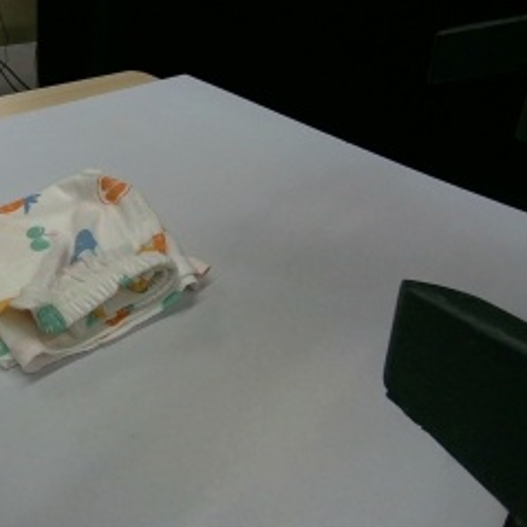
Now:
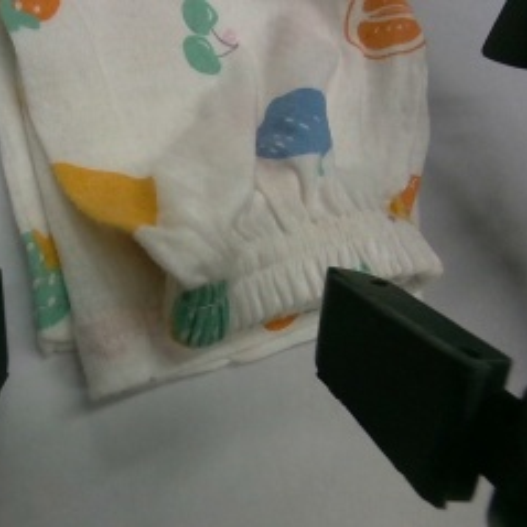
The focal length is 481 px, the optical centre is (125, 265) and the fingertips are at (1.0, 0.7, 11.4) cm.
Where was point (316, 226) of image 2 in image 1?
[97, 273]
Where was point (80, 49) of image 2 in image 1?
out of view
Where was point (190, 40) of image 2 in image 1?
[33, 242]
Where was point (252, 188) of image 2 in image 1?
[57, 273]
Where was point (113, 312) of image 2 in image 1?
[21, 338]
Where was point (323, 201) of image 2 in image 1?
[100, 264]
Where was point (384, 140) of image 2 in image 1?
[135, 228]
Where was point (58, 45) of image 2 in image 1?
out of view
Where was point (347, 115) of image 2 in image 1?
[111, 230]
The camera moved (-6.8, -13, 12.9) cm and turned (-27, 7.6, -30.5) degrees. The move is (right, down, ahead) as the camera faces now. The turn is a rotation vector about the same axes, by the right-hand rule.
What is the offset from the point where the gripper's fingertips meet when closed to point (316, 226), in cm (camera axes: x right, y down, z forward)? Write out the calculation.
In image 1: (97, 273)
Lens distortion: small
Corrected for the turn = (97, 273) rotated by (27, -7.6, 30.5) degrees = (92, 3)
Shift in x = 92 - 316 = -224 px
Pixels from centre = 92 - 125 = -33 px
Depth = (focal length * move right - pixels from centre * move ahead) / shift = (481 * (-6.8) - (-33) * 12.9) / (-224) = (-3270.8 - (-425.7)) / (-224) = -2845.1 / (-224) = 12.7 cm
Right of the camera = (x - centre x) * depth / focal length = (316 - 125) * 12.7 / 481 = 5.0 cm
Down from the camera = (y - centre y) * depth / focal length = (226 - 265) * 12.7 / 481 = -1.0 cm
From the fingertips = (right, down, depth) - fingertips = (5.0, -1.0, 12.7) - (1.0, 0.7, 11.4) = (4.0, -1.7, 1.3) cm
Between the fingers? no
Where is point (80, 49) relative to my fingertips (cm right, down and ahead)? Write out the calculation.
In image 1: out of view, so can't triangulate
Depth ≈ 12.6 cm
Right of the camera = (x - centre x) * depth / focal length = (80 - 125) * 12.6 / 481 = -1.2 cm
Down from the camera = (y - centre y) * depth / focal length = (49 - 265) * 12.6 / 481 = -5.7 cm
From the fingertips = (right, down, depth) - fingertips = (-1.2, -5.7, 12.6) - (1.0, 0.7, 11.4) = (-2.2, -6.4, 1.2) cm
Between the fingers? no
